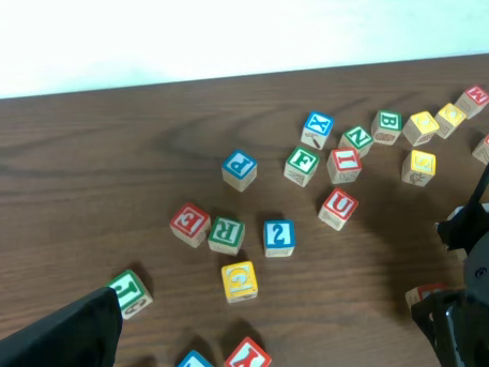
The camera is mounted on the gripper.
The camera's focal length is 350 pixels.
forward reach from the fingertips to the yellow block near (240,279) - 18.6 centimetres
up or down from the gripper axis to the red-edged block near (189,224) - down
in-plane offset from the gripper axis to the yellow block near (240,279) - left by 4.1 centimetres and down by 15.3 centimetres
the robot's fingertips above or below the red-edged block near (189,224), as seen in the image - below
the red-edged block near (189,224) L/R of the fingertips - left
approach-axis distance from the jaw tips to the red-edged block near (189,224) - 22.6 centimetres
